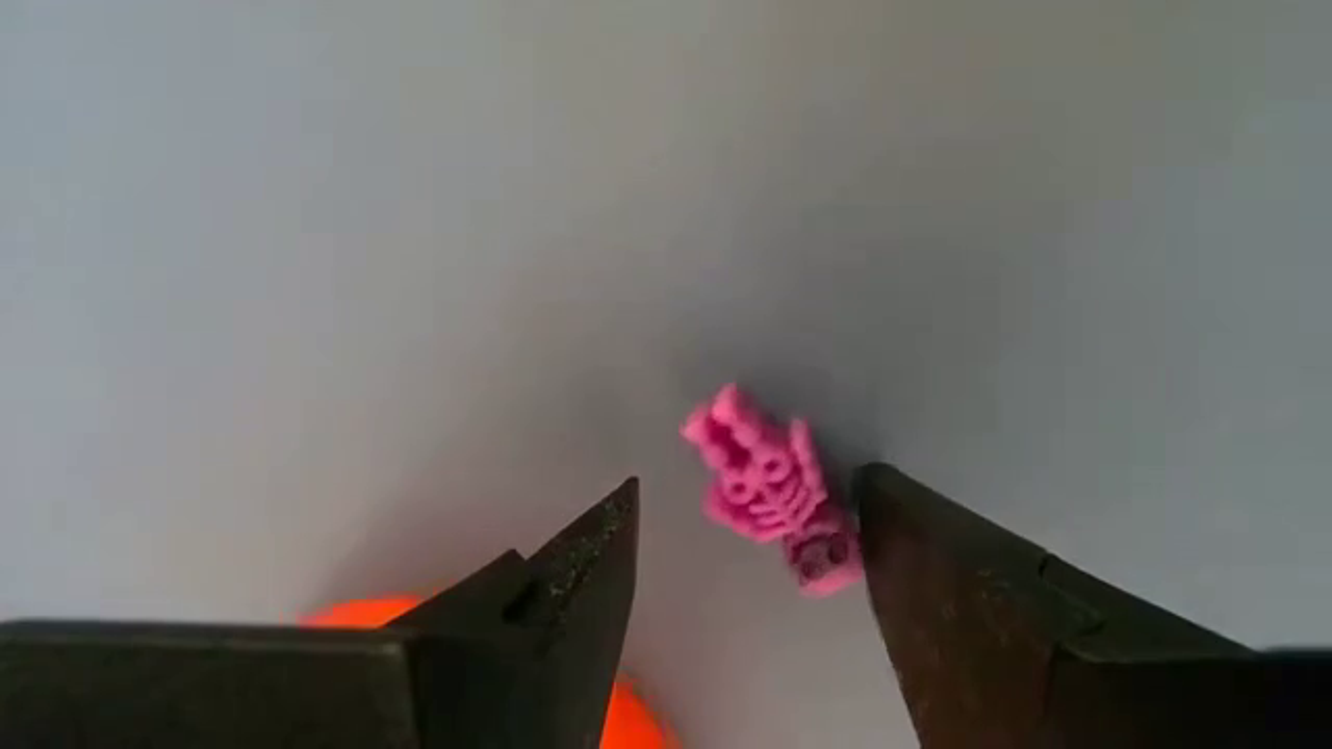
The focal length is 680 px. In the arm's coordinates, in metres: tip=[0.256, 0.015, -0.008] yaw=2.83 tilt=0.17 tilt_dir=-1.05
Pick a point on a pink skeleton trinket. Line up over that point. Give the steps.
Pink skeleton trinket: at (769, 494)
Going straight down, the gripper lands at: (734, 499)
Gap right in the picture ≈ 0.005 m
Gap up in the picture ≈ 0.003 m
Picture right, in the arm's axes = (cos(yaw), sin(yaw)) = (cos(2.83), sin(2.83)) = (-0.952, 0.307)
Picture up, in the arm's axes = (-sin(yaw), cos(yaw)) = (-0.307, -0.952)
Move = gap right × picture right + gap up × picture up = 0.005 × (-0.952, 0.307) + 0.003 × (-0.307, -0.952) = (-0.006, -0.001) m
Target = tip + move = (0.256, 0.015) + (-0.006, -0.001) = (0.250, 0.014) m
Length of the move = √((-0.006)² + (-0.001)²) = 0.006 m
Lined up already (within 0.02 m)? 0.006 < 0.02, so yes
